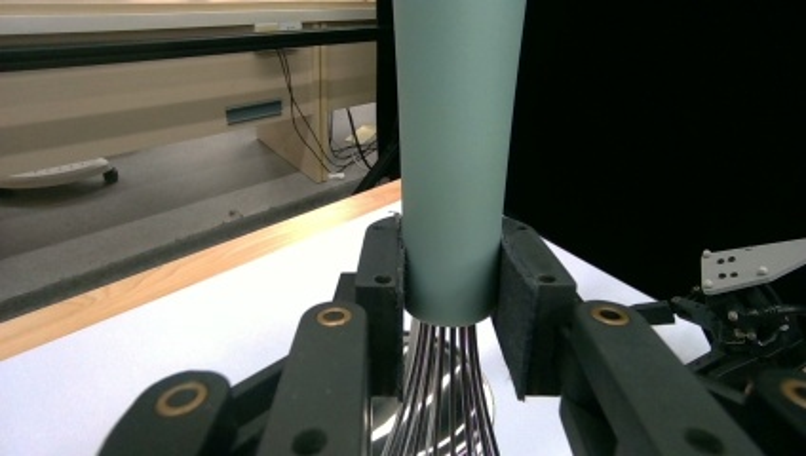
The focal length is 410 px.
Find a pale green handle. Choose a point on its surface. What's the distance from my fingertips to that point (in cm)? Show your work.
Where the fingertips would meet: pixel (438, 255), depth ≈ 11.4 cm
Pale green handle: pixel (457, 35), depth ≈ 7.1 cm
Ahead = object depth - fingertip depth = 7.1 - 11.4 = -4.3 cm
Right of the fingertips ≈ 0.0 cm
Down from the fingertips ≈ -4.1 cm
Distance = √(ahead² + right² + down²) = √((-4.3)² + 0.0² + (-4.1)²) = 5.9 cm
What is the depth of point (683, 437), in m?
0.045
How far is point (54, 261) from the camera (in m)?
1.298
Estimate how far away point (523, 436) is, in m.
0.349
